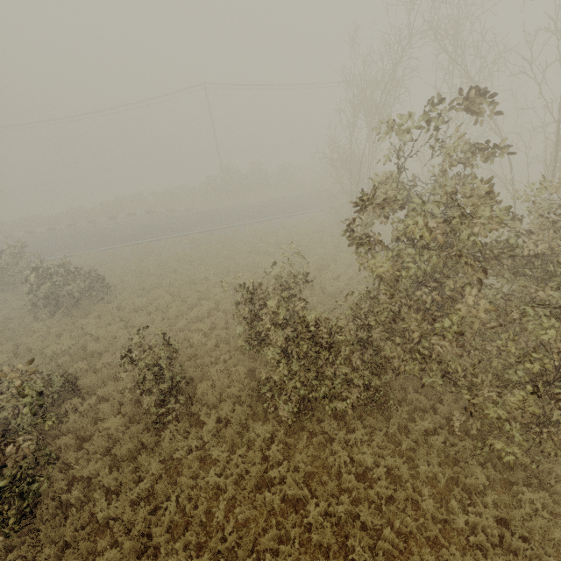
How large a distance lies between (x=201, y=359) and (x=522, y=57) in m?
17.6

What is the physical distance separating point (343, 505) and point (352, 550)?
2.55ft

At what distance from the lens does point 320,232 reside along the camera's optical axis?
21109 mm

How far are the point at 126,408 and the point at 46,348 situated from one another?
6421mm

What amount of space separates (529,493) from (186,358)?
10702mm

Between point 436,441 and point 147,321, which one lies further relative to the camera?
point 147,321

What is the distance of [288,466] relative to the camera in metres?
7.64

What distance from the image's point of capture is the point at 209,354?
11.4 meters

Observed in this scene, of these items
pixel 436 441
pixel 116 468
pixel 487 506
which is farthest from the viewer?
pixel 116 468

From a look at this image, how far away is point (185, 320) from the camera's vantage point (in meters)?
13.3

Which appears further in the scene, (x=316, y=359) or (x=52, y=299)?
(x=52, y=299)

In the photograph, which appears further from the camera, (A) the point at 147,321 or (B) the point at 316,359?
(A) the point at 147,321

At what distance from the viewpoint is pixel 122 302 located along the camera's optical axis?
15.9 m

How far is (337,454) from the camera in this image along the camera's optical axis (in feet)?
25.0

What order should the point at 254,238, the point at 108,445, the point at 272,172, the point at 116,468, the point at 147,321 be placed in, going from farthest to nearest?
the point at 272,172 → the point at 254,238 → the point at 147,321 → the point at 108,445 → the point at 116,468

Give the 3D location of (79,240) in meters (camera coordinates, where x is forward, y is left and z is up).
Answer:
(26.44, 18.96, 3.76)

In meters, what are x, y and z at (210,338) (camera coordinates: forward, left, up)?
(12.11, 3.01, -2.52)

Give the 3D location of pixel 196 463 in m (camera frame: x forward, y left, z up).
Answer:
(7.75, 2.31, -5.05)

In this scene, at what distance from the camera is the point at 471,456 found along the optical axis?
24.1 ft

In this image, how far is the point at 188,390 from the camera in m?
10.0

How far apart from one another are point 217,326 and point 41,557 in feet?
27.0
